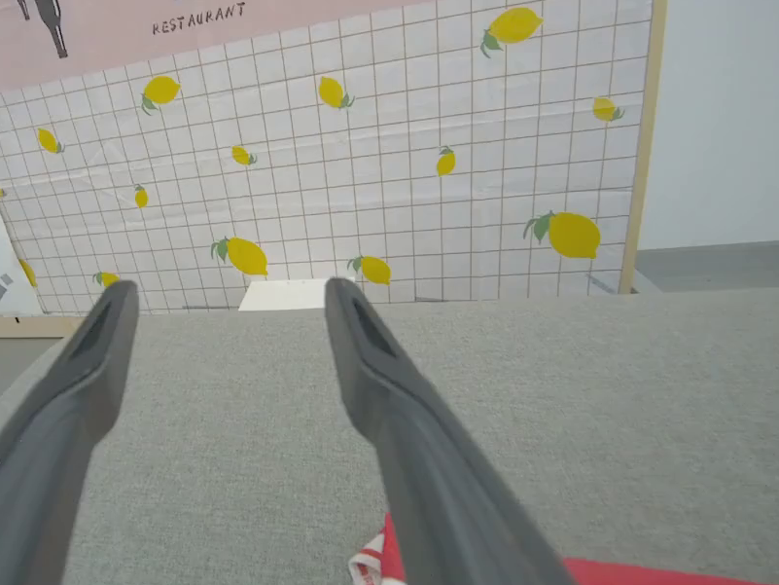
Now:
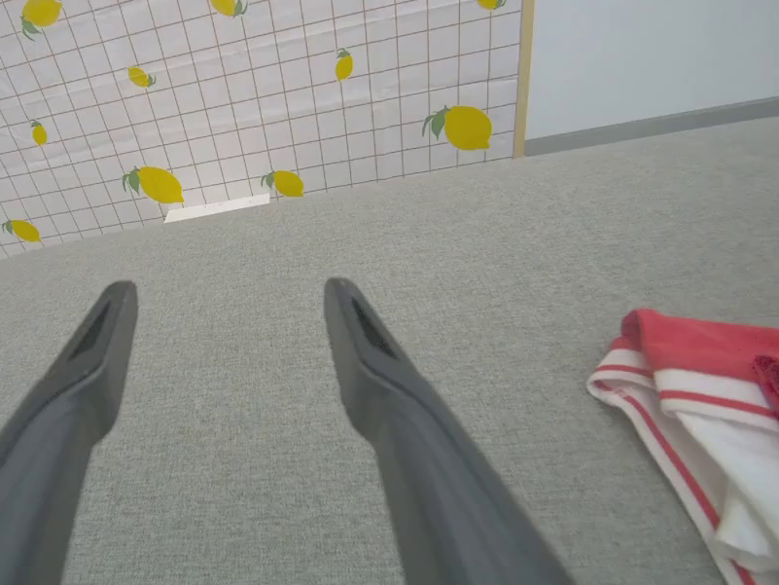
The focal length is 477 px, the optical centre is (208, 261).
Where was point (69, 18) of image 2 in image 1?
[185, 98]
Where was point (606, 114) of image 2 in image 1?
[728, 231]
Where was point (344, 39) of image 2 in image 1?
[449, 137]
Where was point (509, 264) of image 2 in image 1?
[638, 423]
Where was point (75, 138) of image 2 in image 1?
[173, 205]
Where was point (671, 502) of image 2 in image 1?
out of view
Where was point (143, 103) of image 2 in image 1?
[241, 179]
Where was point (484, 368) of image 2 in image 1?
[613, 542]
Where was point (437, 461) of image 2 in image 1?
on the gripper
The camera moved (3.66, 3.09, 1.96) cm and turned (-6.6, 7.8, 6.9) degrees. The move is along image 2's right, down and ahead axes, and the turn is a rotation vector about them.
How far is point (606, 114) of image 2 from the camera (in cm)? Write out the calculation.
Same point in image 1: (728, 231)
Lens distortion: too large to triangulate
Depth by eye: about 101.3 cm
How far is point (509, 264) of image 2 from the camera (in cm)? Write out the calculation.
Same point in image 1: (638, 423)
Lens distortion: too large to triangulate
Depth by eye: about 28.1 cm
